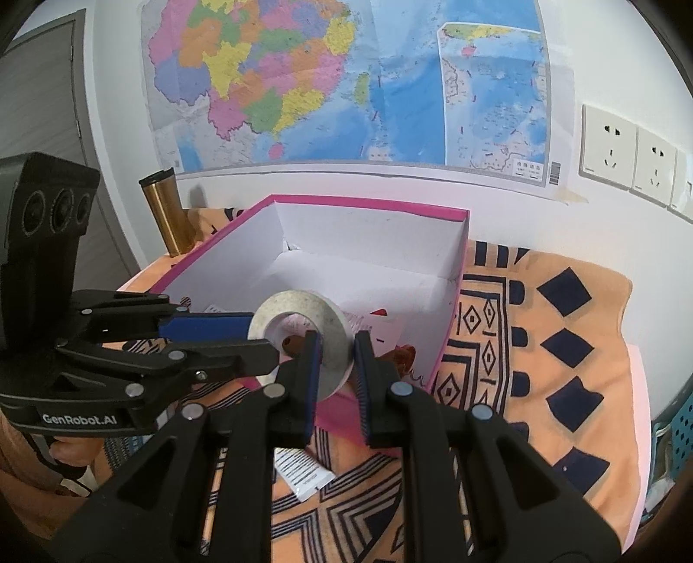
the orange patterned cloth at 540,329-the gold flask at 166,213 closer to camera - The orange patterned cloth.
distance from the spot at 141,113 to the spot at 206,225 - 50.0 cm.
the spot at 155,121/the box at 374,207 farther from lens - The spot at 155,121.
the spot at 173,111 camera distance - 48.6 cm.
depth reading for the spot at 326,396 - 11.9 cm.
which nearer the spot at 206,225 or the spot at 508,407 - The spot at 508,407.
